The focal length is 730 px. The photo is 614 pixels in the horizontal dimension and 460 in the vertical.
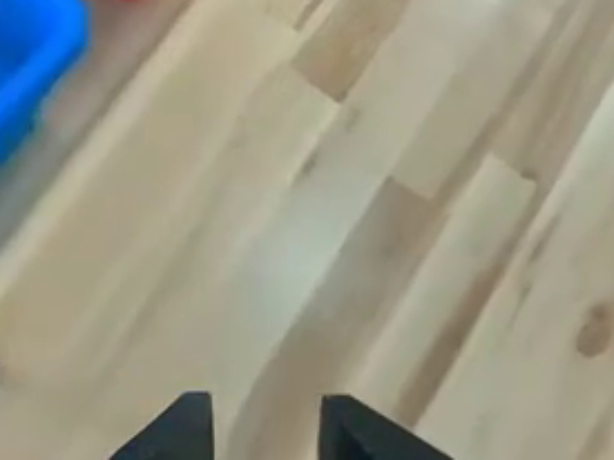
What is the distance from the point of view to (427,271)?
0.424 meters

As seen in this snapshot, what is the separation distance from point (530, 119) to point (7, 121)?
0.365 m

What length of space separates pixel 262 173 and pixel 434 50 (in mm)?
137

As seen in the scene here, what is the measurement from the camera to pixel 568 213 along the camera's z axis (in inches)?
18.13

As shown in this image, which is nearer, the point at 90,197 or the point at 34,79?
the point at 34,79

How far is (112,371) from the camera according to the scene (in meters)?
0.359

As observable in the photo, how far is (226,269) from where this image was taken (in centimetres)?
39.1

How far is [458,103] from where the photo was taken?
46.0 centimetres

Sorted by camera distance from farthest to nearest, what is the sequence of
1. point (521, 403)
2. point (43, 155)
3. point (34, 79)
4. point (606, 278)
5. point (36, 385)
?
point (606, 278)
point (521, 403)
point (36, 385)
point (43, 155)
point (34, 79)

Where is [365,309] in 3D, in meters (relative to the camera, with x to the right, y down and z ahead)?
(0.031, 0.045, 0.407)

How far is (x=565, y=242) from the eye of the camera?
45.5cm

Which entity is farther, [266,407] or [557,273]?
[557,273]

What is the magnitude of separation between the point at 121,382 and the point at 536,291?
9.67 inches

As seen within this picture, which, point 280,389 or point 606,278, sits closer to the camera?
point 280,389

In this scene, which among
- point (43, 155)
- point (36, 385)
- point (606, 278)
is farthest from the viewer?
point (606, 278)

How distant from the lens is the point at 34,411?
343mm

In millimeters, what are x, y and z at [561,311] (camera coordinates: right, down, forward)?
(147, 49, 441)

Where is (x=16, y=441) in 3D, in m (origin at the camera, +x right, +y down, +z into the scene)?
(-0.144, 0.104, 0.336)

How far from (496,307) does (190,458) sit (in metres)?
0.373

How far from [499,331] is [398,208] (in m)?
0.091

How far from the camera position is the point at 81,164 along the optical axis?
1.254ft

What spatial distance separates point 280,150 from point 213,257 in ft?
0.244

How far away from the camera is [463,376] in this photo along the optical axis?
0.413 metres
